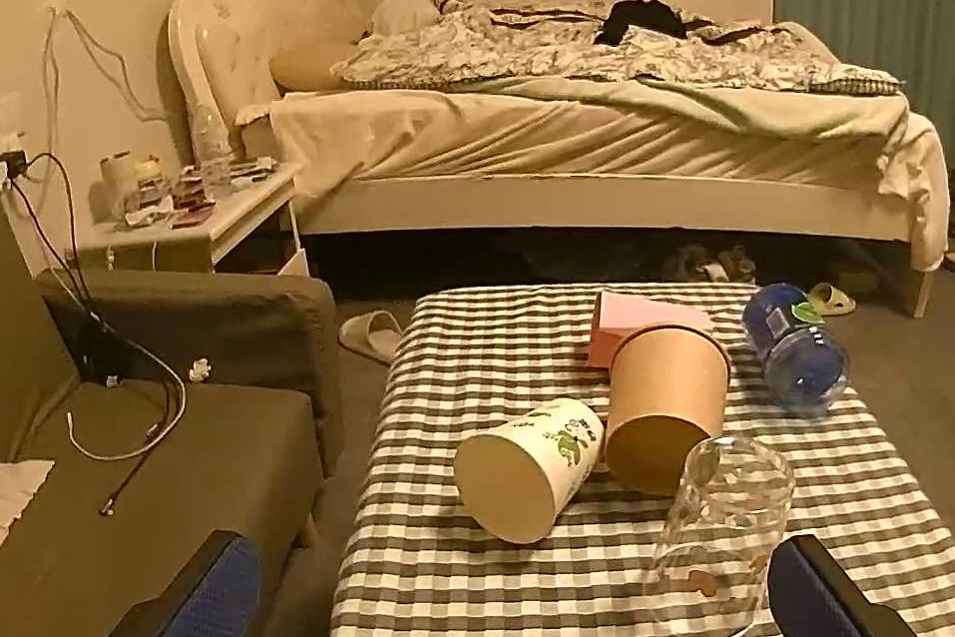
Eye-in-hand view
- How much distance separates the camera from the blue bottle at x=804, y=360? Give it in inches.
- It's 17.3 in away.
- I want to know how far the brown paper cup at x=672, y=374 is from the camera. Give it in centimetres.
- I'd say 37.8 cm.
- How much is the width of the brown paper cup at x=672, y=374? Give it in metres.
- 0.072 m or so.
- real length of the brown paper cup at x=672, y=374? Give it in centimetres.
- I'd say 11.4 cm.
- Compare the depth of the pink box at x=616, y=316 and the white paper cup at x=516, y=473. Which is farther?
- I think the pink box.
